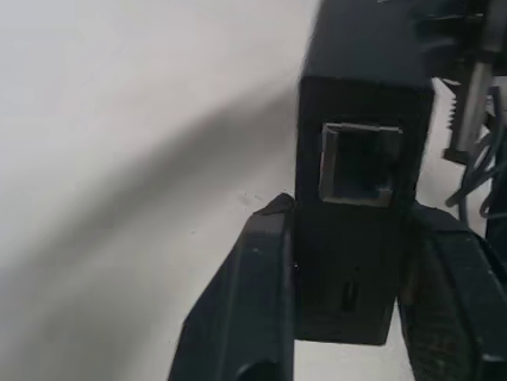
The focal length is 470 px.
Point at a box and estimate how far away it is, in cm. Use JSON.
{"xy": [357, 185], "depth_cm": 8.0}
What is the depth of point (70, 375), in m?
0.143
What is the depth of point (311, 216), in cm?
8.4
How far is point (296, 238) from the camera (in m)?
0.086
